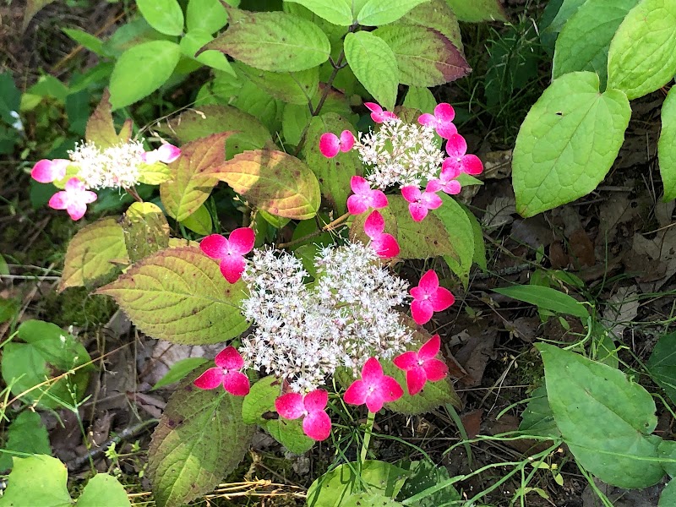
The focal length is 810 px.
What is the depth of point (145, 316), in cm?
30.6
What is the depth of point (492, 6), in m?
0.36
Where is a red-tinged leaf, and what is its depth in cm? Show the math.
Position in the image: (181, 297)
Endpoints: (101, 287), (247, 323)
Apparent span = sqrt((247 - 101)^2 + (323 - 287)^2) = 150 px
Real span ≈ 5.7 cm
Distance from the camera = focal length * real span / apparent span = 810 * 5.7 / 150 = 30.8 cm
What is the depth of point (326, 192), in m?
0.33
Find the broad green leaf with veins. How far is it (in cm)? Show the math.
Position in the image: (568, 143)
Endpoints: (522, 214), (596, 75)
Apparent span = sqrt((596 - 522)^2 + (214 - 75)^2) = 157 px
Real span ≈ 5.9 cm
Distance from the camera = focal length * real span / apparent span = 810 * 5.9 / 157 = 30.4 cm
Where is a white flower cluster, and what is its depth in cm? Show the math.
Position in the image: (321, 314)
Endpoints: (247, 318), (404, 301)
Apparent span = sqrt((404 - 247)^2 + (318 - 301)^2) = 158 px
Real span ≈ 5.7 cm
Distance from the camera = focal length * real span / apparent span = 810 * 5.7 / 158 = 29.2 cm
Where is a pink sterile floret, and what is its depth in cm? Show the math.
Position in the image: (422, 365)
Endpoints: (406, 386), (440, 340)
Apparent span = sqrt((440 - 406)^2 + (386 - 340)^2) = 57 px
Real span ≈ 2.1 cm
Distance from the camera = focal length * real span / apparent span = 810 * 2.1 / 57 = 29.8 cm
